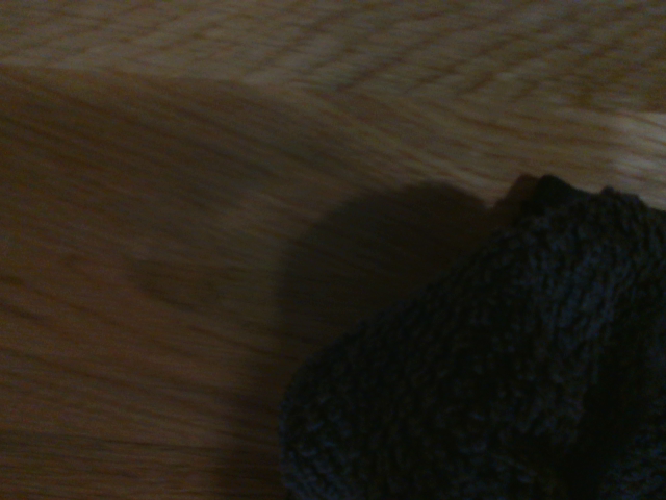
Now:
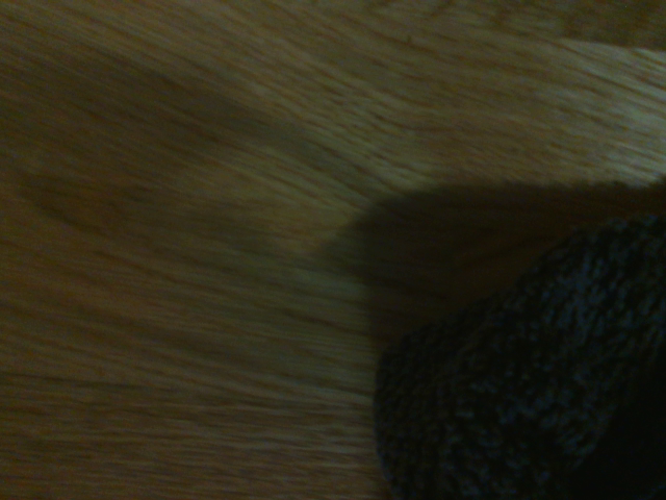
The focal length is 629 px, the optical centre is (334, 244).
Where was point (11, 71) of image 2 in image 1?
[133, 168]
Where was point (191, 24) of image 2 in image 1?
[291, 119]
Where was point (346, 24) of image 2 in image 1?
[432, 111]
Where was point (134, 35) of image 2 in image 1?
[240, 132]
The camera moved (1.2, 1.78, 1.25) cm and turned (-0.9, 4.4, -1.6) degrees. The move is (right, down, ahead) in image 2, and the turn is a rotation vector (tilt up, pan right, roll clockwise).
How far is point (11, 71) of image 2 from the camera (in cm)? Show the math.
In image 1: (133, 168)
Lens distortion: small
Corrected for the turn = (133, 168) rotated by (0.9, -4.4, 1.6) degrees = (80, 149)
Parallax in y = 149 − 71 = 78 px
Pixels from centre = 149 − 244 = -95 px
Depth = (focal length × move down − pixels from centre × move ahead) ÷ parallax = (629 × 1.78 − (-95) × 1.25) ÷ 78 = (1119.62 − (-118.75)) ÷ 78 = 1238.37 ÷ 78 = 15.9 cm
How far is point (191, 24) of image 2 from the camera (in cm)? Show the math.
In image 1: (291, 119)
Lens distortion: small
Corrected for the turn = (291, 119) rotated by (0.9, -4.4, 1.6) degrees = (246, 106)
Parallax in y = 106 − 24 = 82 px
Pixels from centre = 106 − 244 = -138 px
Depth = (focal length × move down − pixels from centre × move ahead) ÷ parallax = (629 × 1.78 − (-138) × 1.25) ÷ 82 = (1119.62 − (-172.5)) ÷ 82 = 1292.12 ÷ 82 = 15.8 cm
